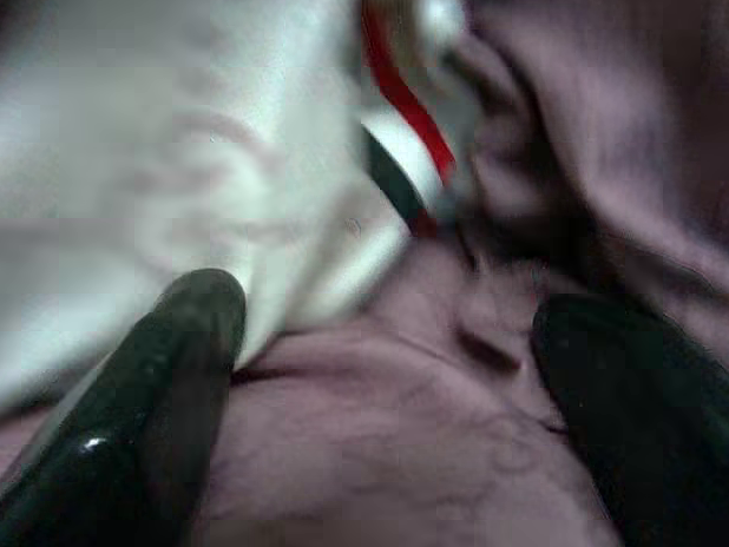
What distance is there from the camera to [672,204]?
7.7 cm

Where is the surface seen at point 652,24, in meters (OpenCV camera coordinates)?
(0.044, -0.038, 0.072)

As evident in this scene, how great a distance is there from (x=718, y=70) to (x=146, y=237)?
0.104 metres

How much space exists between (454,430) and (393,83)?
2.77 inches

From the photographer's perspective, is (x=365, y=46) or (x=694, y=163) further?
(x=365, y=46)

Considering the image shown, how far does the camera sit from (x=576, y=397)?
83 millimetres

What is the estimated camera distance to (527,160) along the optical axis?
97mm

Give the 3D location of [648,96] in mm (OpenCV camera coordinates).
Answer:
(45, -28, 76)

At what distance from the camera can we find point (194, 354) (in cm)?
7.3

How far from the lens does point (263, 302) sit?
0.325ft

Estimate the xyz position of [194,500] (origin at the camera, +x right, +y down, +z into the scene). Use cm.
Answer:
(-2.7, 3.5, 7.4)

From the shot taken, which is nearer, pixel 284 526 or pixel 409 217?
pixel 284 526

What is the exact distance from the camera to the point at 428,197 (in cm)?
10.1

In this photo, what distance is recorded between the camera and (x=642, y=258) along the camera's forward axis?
8.0cm

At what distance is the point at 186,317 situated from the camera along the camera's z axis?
7.5 cm

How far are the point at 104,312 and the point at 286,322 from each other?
0.036 metres

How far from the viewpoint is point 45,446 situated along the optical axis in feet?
0.179

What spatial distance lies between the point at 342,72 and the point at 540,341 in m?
0.070

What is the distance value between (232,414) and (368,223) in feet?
0.150

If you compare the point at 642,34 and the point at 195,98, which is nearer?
the point at 642,34

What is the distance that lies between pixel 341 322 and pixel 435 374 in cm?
2.3
